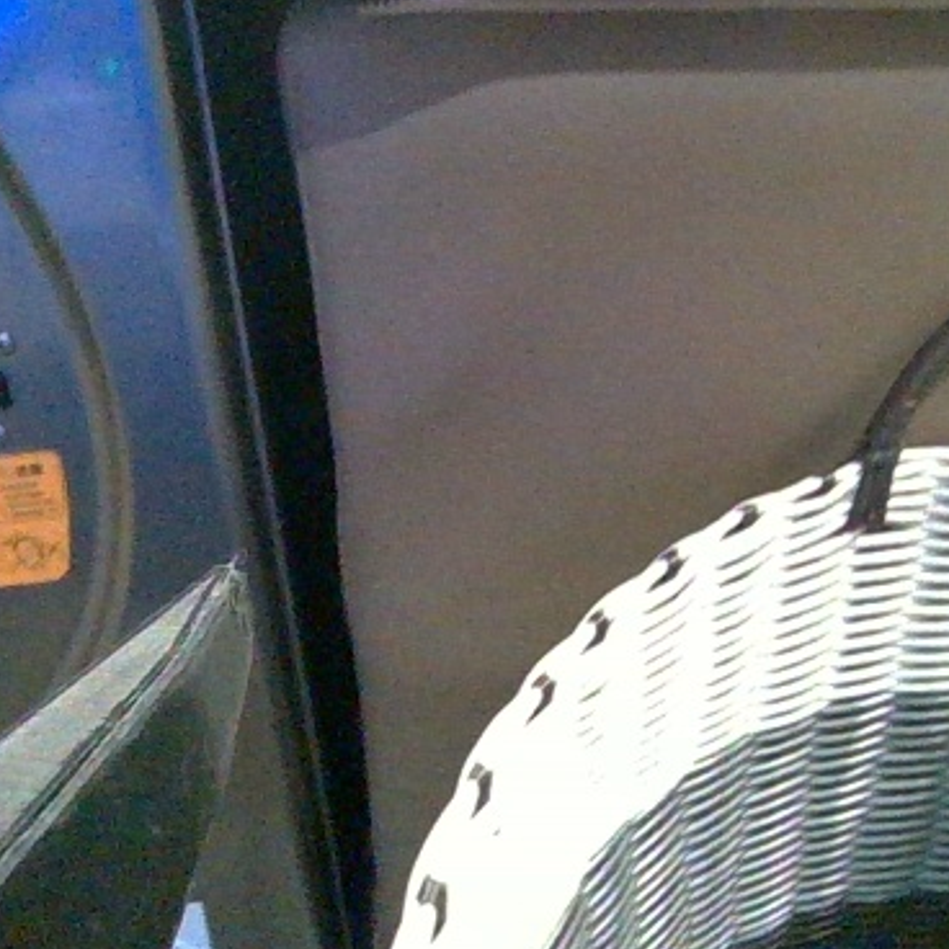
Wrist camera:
Along the gripper's pointing direction, the white woven basket seen at (x=901, y=684) lies ahead of the fingertips by 9 inches.
In the tool frame, the up-or-down offset from the tool line to the white woven basket seen at (x=901, y=684) is 10 inches down.
In the photo, the white woven basket seen at (x=901, y=684) is found to the right of the gripper.
